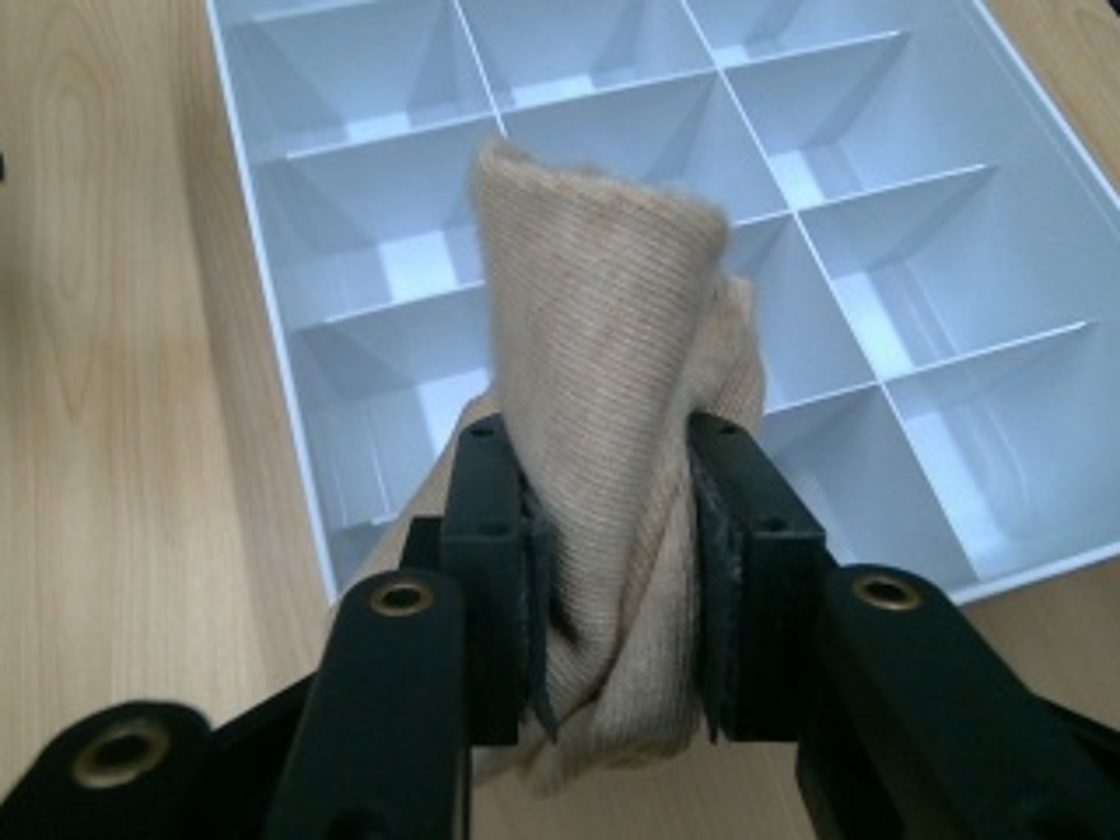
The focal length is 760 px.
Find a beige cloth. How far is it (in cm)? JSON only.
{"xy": [621, 316], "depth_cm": 7.2}
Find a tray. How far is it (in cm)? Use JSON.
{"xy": [1013, 425], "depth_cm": 26.4}
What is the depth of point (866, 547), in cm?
24.1
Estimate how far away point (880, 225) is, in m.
0.263
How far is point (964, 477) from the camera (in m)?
0.265
